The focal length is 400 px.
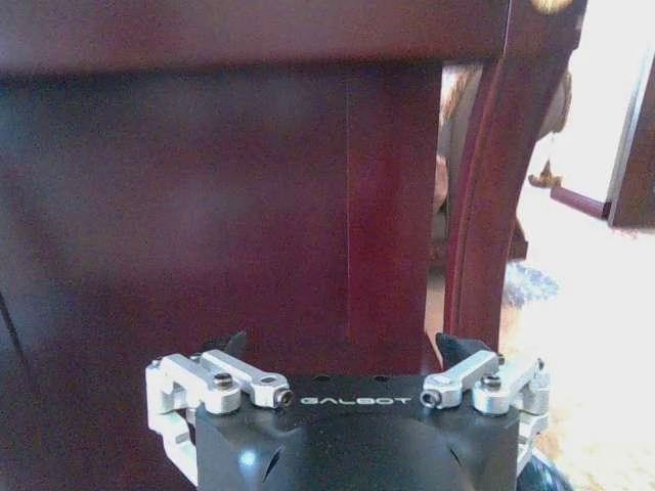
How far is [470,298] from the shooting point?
48.6 centimetres

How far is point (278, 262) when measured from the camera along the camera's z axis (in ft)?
2.26

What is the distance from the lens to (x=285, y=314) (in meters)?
0.73

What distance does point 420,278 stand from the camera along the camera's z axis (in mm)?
787

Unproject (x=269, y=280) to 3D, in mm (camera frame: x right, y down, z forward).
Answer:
(-94, 57, 698)

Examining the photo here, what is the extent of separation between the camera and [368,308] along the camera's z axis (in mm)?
788

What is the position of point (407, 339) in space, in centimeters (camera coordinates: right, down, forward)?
(17.2, 18.6, 81.7)

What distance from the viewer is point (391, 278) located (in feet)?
2.55

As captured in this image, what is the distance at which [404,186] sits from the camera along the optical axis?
70.4 cm

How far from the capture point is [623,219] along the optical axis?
6.169ft

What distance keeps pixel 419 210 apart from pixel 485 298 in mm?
277

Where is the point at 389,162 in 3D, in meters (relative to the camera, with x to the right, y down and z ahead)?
(0.112, -0.147, 0.684)

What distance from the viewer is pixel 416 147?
26.68 inches
